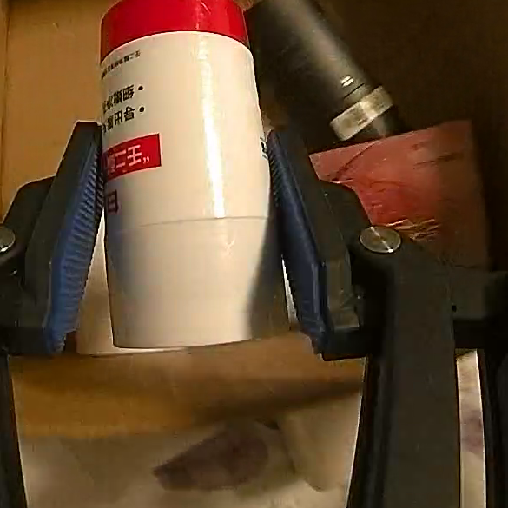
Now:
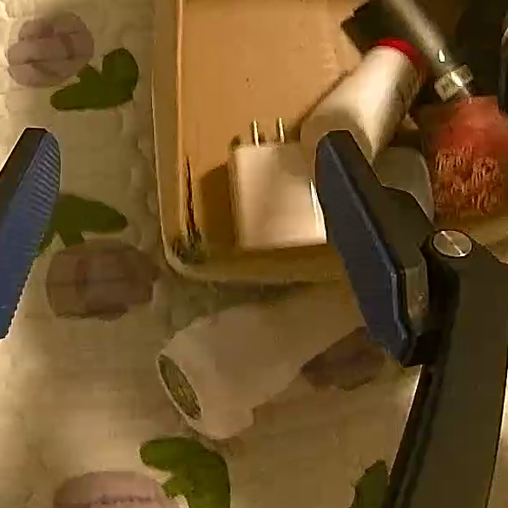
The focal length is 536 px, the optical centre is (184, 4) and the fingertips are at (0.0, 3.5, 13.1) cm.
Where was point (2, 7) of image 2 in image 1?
out of view
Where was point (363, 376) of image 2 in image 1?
[240, 474]
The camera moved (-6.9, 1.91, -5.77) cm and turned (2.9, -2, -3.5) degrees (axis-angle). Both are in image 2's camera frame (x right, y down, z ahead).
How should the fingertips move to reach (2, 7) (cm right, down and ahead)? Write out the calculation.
In image 1: out of view, so can't triangulate
Depth by eye ≈ 29.3 cm
Right of the camera ≈ -10.4 cm
Down from the camera ≈ 0.2 cm
Offset = (right, down, depth) − fingertips = (-10.4, 0.2, 29.3) − (0.0, 3.5, 13.1) = (-10.4, -3.3, 16.2) cm
If I closed now, would that point be between the fingertips? no
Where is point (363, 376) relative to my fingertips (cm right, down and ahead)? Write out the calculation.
In image 1: (240, 474)
Lens distortion: too large to triangulate
Depth by eye ≈ 19.1 cm
Right of the camera ≈ 8.1 cm
Down from the camera ≈ 17.0 cm
Offset = (right, down, depth) − fingertips = (8.1, 17.0, 19.1) − (0.0, 3.5, 13.1) = (8.1, 13.5, 6.0) cm
If I closed now, would that point be between the fingertips? no
